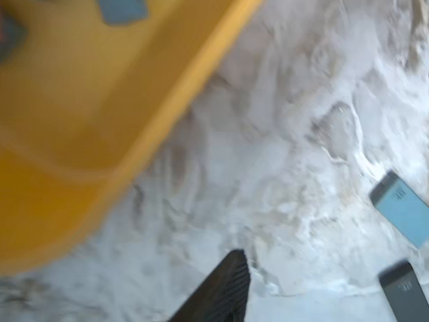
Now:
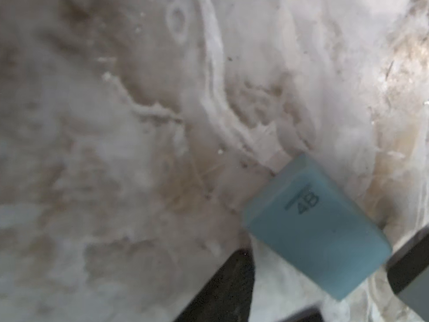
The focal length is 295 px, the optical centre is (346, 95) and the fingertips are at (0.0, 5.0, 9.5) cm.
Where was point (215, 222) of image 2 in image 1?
[359, 209]
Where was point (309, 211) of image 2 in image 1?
[401, 199]
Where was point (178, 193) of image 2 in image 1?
[345, 195]
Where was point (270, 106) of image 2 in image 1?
[380, 154]
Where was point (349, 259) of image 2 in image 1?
[421, 227]
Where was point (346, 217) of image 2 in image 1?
[418, 205]
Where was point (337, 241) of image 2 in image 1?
[415, 218]
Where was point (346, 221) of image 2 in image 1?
[418, 207]
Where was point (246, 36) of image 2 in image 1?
[370, 127]
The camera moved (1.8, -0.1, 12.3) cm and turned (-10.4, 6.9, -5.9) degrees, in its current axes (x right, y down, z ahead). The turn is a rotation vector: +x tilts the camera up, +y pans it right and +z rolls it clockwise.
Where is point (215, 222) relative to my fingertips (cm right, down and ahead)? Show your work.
Same point in image 1: (359, 209)
Lens distortion: small
Without the rotation = (359, 209) rotated by (10.4, -6.9, 5.9) degrees = (315, 150)
Parallax in x = 315 - 215 = 100 px
Pixels from centre = 315 - 346 = -31 px
Depth = (focal length × move right - pixels from centre × move ahead) / parallax = (295 × 1.8 - (-31) × 12.3) / 100 = (531 - (-381.3)) / 100 = 912.3 / 100 = 9.1 cm
Right of the camera ≈ -4.1 cm
Down from the camera ≈ 3.6 cm
From the fingertips = (right, down, depth) - fingertips = (-4.1, 3.6, 9.1) - (0.0, 5.0, 9.5) = (-4.1, -1.4, -0.4) cm
Would closing now pinch that exact spot? maybe
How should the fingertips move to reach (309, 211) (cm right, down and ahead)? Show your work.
Same point in image 1: (401, 199)
Lens distortion: small, but non-square pixels can throw off triangulation
Depth by eye ≈ 8.6 cm
Right of the camera ≈ -1.1 cm
Down from the camera ≈ 3.1 cm
From the fingertips = (right, down, depth) - fingertips = (-1.1, 3.1, 8.6) - (0.0, 5.0, 9.5) = (-1.1, -1.9, -0.9) cm
Would closing now pinch that exact spot? no
